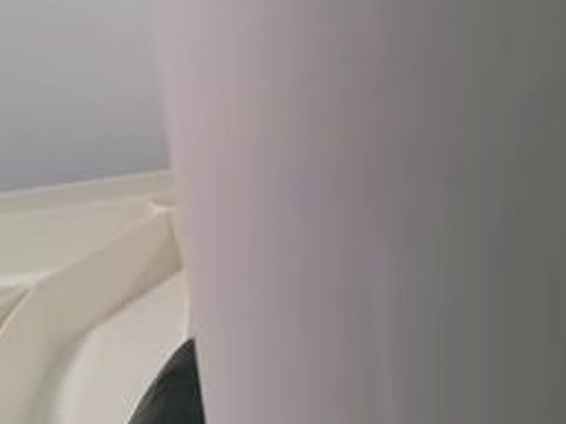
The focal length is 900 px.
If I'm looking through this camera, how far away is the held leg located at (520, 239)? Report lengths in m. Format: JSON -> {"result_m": 0.051}
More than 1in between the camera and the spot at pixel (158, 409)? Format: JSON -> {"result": true}
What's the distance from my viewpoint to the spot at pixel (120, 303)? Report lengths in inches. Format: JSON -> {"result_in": 15.7}
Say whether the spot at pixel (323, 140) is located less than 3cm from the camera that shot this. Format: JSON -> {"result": false}
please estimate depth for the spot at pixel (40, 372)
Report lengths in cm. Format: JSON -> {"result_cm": 35.3}
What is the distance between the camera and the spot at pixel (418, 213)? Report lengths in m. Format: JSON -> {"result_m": 0.051}
